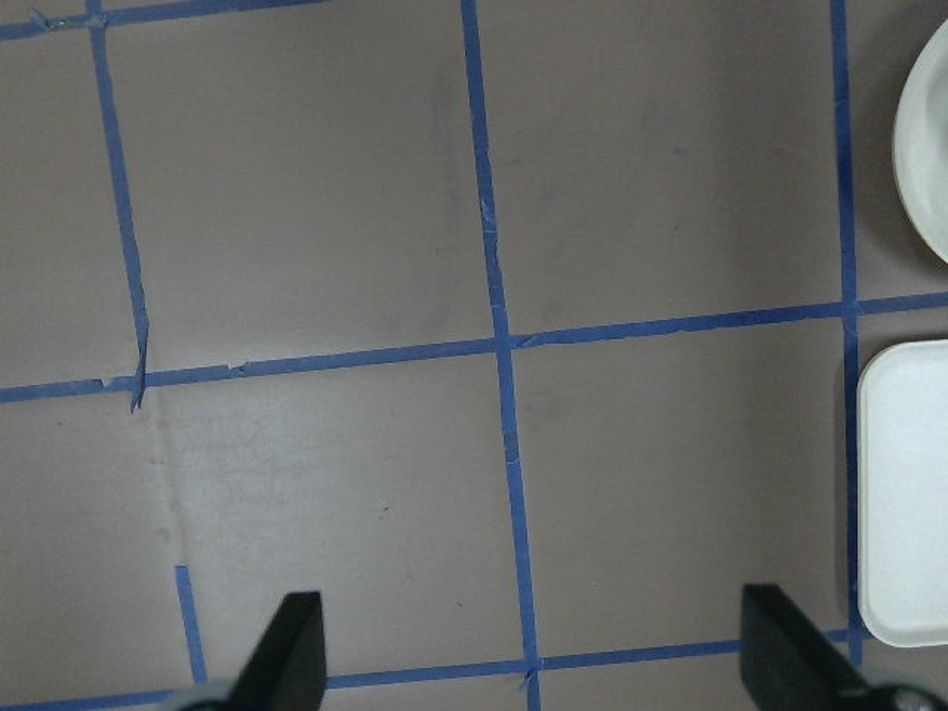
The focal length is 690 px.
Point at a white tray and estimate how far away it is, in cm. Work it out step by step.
Location: (904, 385)
Edge pixels: (903, 344), (903, 646)
Size in pixels = 646 - 344 = 302 px
Real size ≈ 22.4 cm
Depth = focal length · real size / size in pixels = 690 · 22.4 / 302 = 51.2 cm
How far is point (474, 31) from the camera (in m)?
0.45
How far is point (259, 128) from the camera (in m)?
0.46
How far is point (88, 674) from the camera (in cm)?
51.4
